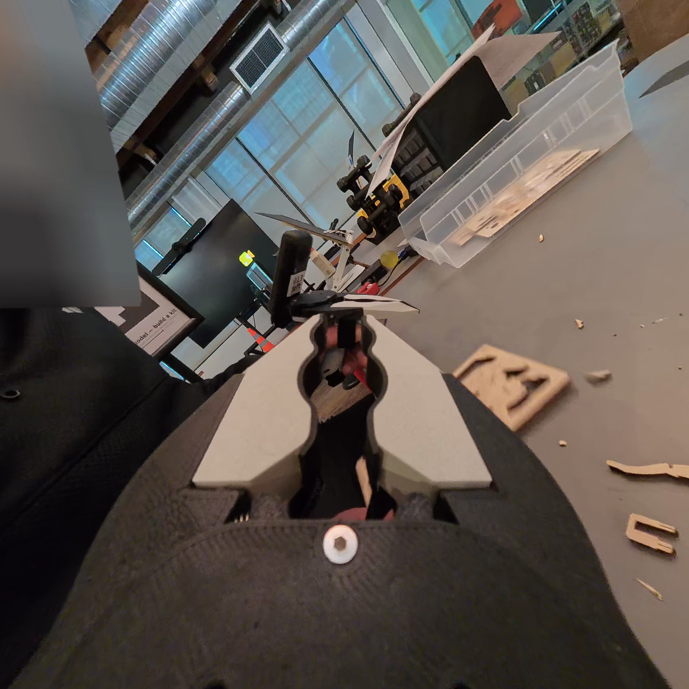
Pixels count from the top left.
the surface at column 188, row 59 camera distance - 2.60 m
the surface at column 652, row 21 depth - 2.07 m
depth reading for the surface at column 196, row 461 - 0.07 m
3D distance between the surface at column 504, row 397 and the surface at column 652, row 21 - 3.66 m
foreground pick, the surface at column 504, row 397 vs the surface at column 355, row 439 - the surface at column 504, row 397
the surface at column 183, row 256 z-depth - 3.46 m
